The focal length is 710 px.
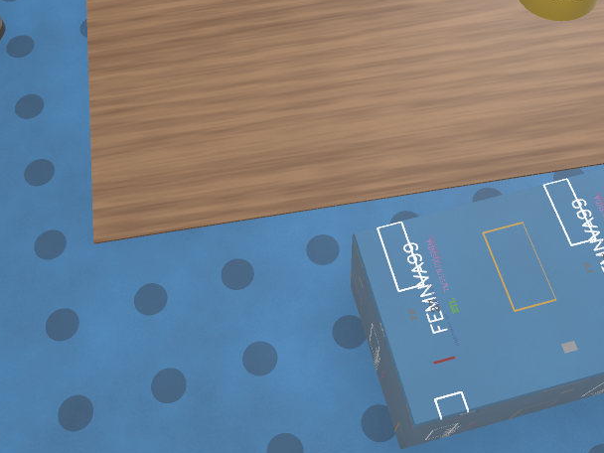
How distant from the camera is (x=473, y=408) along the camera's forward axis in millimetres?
276

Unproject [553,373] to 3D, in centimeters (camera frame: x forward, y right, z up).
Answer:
(28.0, 9.9, -5.7)

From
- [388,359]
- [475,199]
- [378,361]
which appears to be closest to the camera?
[388,359]

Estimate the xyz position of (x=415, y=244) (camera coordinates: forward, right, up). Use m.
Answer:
(0.305, 0.049, -0.008)

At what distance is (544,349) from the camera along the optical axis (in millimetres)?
284

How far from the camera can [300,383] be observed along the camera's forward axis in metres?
0.35

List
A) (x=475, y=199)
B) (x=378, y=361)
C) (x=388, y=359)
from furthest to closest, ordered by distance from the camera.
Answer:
(x=475, y=199)
(x=378, y=361)
(x=388, y=359)

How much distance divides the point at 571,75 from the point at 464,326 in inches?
8.03

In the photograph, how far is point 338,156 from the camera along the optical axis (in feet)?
1.32

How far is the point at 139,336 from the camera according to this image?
36.7 cm

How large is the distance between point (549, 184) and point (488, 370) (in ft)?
0.29

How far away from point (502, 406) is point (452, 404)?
26mm

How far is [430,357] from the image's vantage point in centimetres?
28.5

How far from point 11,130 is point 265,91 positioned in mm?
153

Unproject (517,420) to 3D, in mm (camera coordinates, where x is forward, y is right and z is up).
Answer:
(341, 103, -93)

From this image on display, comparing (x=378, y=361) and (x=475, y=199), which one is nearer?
(x=378, y=361)

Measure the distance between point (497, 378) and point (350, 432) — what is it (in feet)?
0.30

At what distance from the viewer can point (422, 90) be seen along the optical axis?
41.8cm

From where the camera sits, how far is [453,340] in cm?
28.7

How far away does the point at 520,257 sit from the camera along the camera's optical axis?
0.30 meters

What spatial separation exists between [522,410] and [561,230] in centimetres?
8.4
